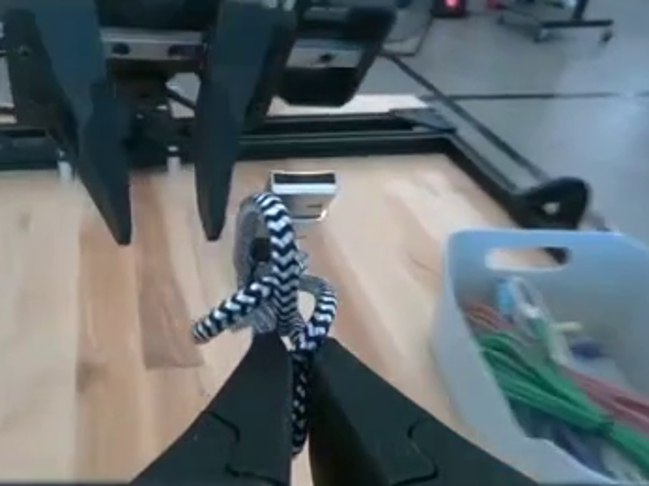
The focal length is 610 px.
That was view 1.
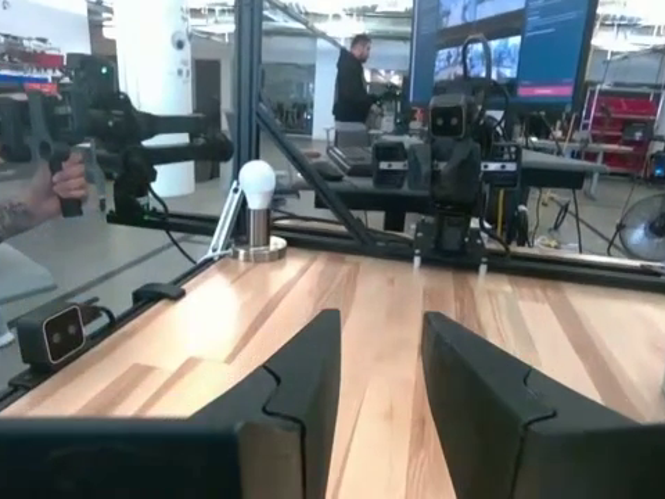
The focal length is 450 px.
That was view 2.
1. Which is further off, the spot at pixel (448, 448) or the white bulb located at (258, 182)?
the white bulb located at (258, 182)
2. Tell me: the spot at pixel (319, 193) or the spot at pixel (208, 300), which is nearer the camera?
the spot at pixel (208, 300)
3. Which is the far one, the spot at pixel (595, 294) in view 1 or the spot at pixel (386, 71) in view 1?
the spot at pixel (386, 71) in view 1
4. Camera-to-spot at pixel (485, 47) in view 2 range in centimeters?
roughly 109.6 cm
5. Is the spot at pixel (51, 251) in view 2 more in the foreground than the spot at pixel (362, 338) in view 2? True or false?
false
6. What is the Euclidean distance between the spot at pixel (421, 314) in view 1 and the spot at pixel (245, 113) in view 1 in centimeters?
roughly 31.1 cm
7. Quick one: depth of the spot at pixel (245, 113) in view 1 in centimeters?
roughly 20.4 cm
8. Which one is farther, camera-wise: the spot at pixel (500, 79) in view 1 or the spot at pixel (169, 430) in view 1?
the spot at pixel (500, 79) in view 1
